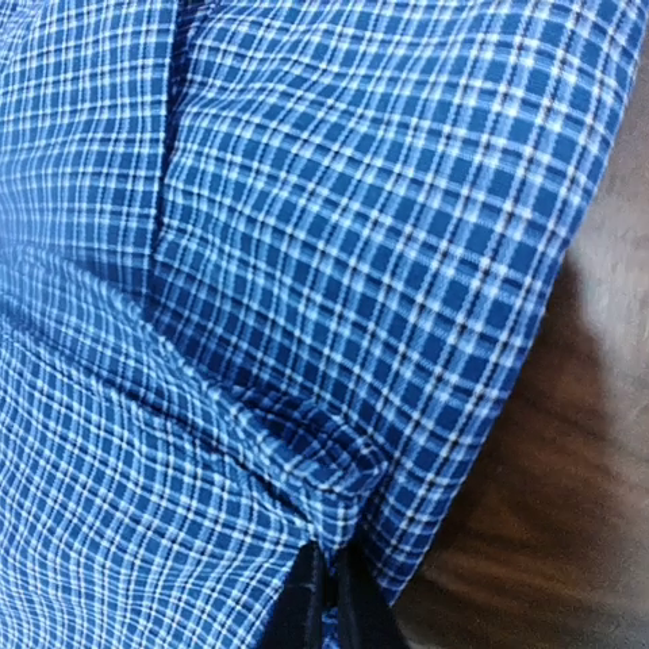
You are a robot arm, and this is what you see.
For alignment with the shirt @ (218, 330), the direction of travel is left.
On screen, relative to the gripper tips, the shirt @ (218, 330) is higher.
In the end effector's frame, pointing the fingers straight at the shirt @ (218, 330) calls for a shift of 0.024 metres to the left and 0.046 metres up.
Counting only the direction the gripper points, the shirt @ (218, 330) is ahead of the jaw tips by 0.025 metres.
